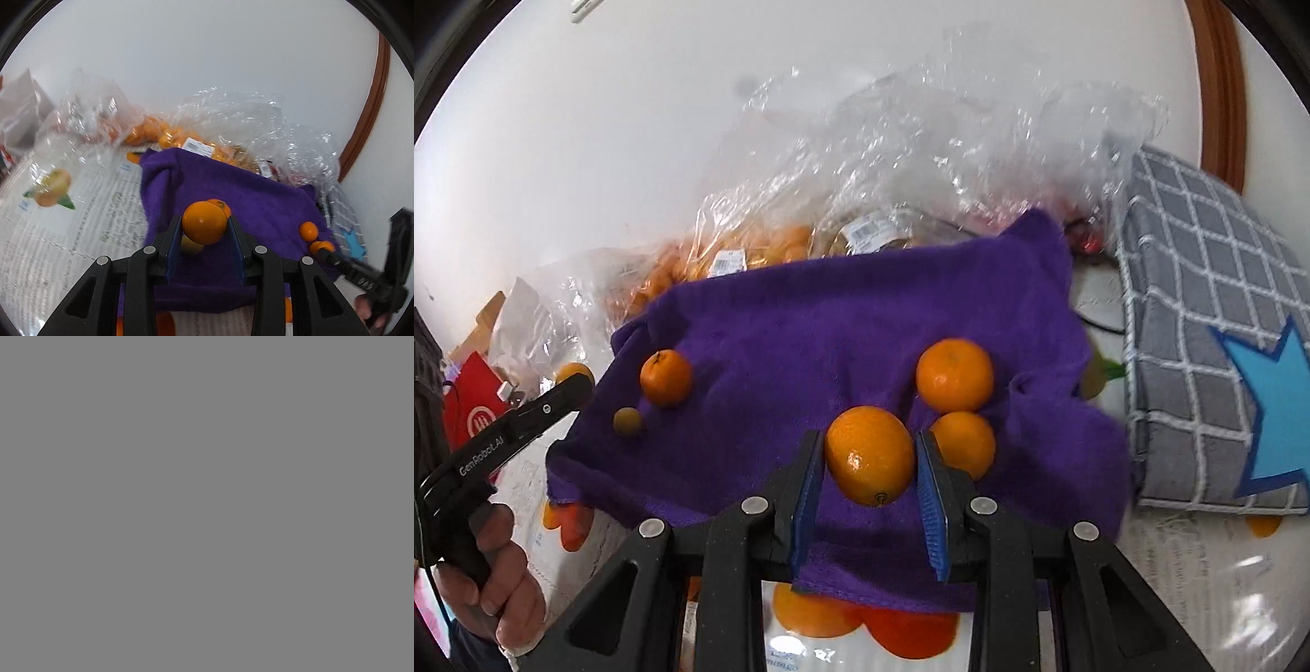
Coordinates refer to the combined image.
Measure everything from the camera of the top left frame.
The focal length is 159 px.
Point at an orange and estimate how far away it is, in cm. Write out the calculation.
Location: (204, 223)
Edge pixels: (201, 245), (208, 200)
Size in pixels = √((208 - 201)² + (245 - 200)²) = 46 px
True size ≈ 3.3 cm
Depth = focal length × true size / size in pixels = 159 × 3.3 / 46 = 11.4 cm
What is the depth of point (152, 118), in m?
0.31
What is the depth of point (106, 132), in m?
0.20
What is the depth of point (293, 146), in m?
0.36
